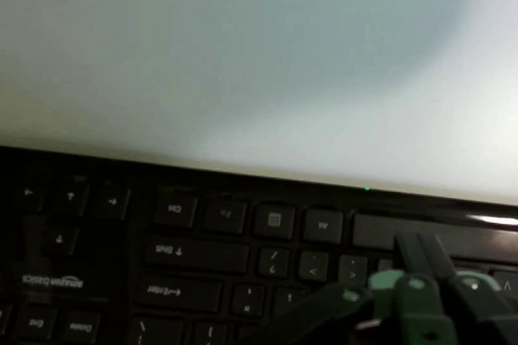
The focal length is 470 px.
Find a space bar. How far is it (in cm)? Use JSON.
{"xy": [481, 244], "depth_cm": 23.3}
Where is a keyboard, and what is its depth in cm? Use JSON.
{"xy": [103, 266], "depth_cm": 21.5}
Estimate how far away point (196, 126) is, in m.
0.25
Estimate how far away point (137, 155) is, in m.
0.25
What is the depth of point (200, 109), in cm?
25.4
